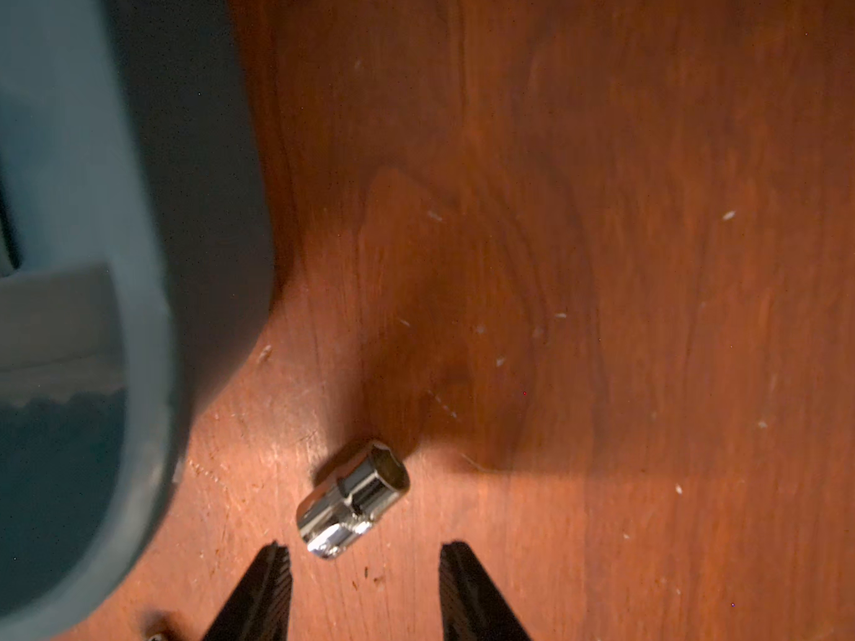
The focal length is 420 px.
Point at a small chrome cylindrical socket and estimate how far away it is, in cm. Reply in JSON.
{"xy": [348, 503], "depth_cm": 10.4}
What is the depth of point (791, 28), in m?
0.079
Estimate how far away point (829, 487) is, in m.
0.102
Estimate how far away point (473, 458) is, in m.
0.111
